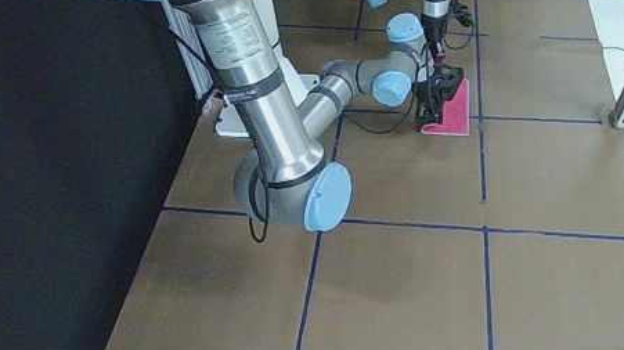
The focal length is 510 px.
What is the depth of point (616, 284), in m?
1.151
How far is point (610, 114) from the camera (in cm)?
144.7
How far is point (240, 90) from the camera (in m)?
0.715
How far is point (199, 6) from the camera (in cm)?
62.4
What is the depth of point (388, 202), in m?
1.286
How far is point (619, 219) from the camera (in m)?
1.260
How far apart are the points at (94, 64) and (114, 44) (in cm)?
9.2
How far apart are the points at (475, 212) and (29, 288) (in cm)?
94.8
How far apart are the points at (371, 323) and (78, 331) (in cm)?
64.3
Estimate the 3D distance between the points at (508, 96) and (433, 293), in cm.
71.6
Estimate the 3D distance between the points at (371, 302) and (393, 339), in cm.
10.1
